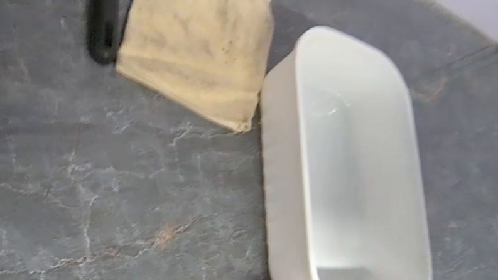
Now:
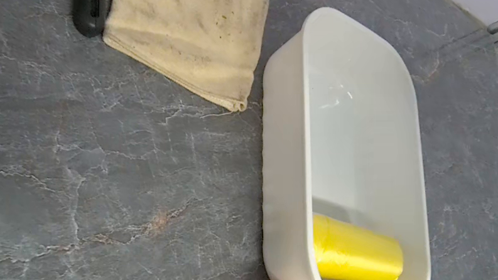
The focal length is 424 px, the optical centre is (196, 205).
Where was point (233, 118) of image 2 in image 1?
[238, 138]
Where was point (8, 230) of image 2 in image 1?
[26, 243]
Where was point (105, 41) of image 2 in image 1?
[117, 68]
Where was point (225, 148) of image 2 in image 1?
[230, 167]
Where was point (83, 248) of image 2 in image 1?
[95, 261]
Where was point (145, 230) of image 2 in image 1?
[152, 244]
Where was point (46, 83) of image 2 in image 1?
[62, 108]
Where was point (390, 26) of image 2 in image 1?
[395, 46]
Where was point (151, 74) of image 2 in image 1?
[160, 98]
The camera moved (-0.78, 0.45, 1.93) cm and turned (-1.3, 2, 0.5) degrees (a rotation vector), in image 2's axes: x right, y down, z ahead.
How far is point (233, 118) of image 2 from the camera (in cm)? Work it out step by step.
In image 1: (238, 138)
Lens distortion: small, but non-square pixels can throw off triangulation
Depth ≈ 37.0 cm
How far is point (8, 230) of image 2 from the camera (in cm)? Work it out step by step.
In image 1: (26, 243)
Lens distortion: small
Corrected for the turn = (26, 243) rotated by (1.3, -2, -0.5) degrees = (9, 235)
Disparity in y = 235 - 230 = 5 px, too small to triangulate
Depth ≈ 25.3 cm
